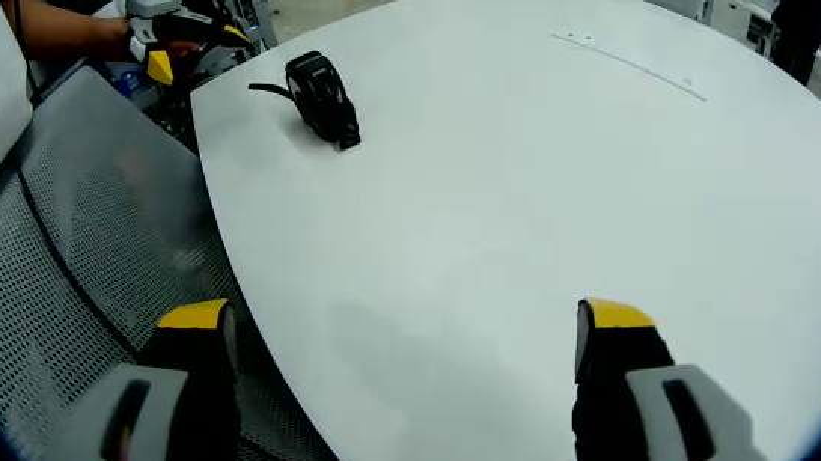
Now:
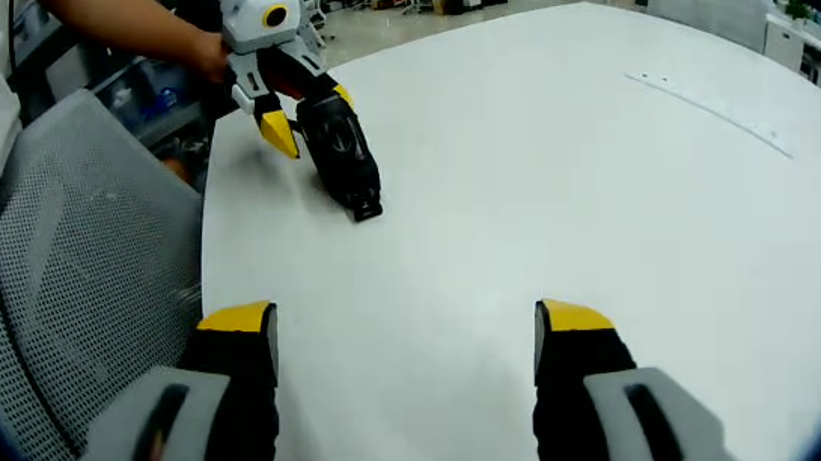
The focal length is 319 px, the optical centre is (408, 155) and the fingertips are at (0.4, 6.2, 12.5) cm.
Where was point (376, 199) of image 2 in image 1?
[354, 132]
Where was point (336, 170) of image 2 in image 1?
[323, 112]
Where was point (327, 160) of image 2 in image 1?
[316, 104]
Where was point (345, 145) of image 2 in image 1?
[331, 90]
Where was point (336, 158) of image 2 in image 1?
[324, 101]
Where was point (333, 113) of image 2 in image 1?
[319, 67]
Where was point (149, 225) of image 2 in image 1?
[156, 186]
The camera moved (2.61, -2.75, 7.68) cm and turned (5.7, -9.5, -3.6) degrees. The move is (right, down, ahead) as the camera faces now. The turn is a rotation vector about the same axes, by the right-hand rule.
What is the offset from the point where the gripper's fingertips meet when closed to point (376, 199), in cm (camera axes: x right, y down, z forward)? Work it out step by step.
Same point in image 1: (354, 132)
Lens distortion: small
Without the rotation = (354, 132) rotated by (-5.7, 9.5, 3.6) degrees = (408, 162)
Disparity in y = 162 - 199 = -37 px
Pixels from centre = 162 - 155 = 7 px
Depth = (focal length * move down - pixels from centre * move ahead) / disparity = (319 * (-2.75) - 7 * 7.68) / (-37) = (-877.25 - 53.76) / (-37) = -931.01 / (-37) = 25.2 cm
Right of the camera = (x - centre x) * depth / focal length = (376 - 408) * 25.2 / 319 = -2.5 cm
Down from the camera = (y - centre y) * depth / focal length = (199 - 155) * 25.2 / 319 = 3.5 cm
Offset = (right, down, depth) - fingertips = (-2.5, 3.5, 25.2) - (0.4, 6.2, 12.5) = (-2.9, -2.7, 12.7) cm
Between the fingers? no
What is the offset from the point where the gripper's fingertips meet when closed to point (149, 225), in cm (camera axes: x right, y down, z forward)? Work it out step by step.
Same point in image 1: (156, 186)
Lens distortion: too large to triangulate
Depth: about 21.8 cm
Right of the camera: about -24.0 cm
Down from the camera: about 6.5 cm
Offset = (right, down, depth) - fingertips = (-24.0, 6.5, 21.8) - (0.4, 6.2, 12.5) = (-24.4, 0.3, 9.3) cm
Between the fingers? no
